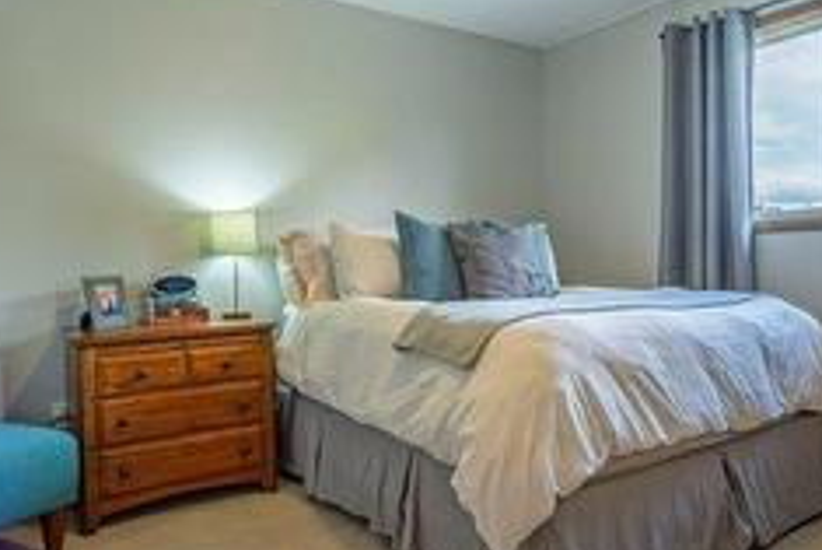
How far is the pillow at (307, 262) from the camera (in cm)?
344.9
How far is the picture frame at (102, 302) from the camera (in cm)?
301.4
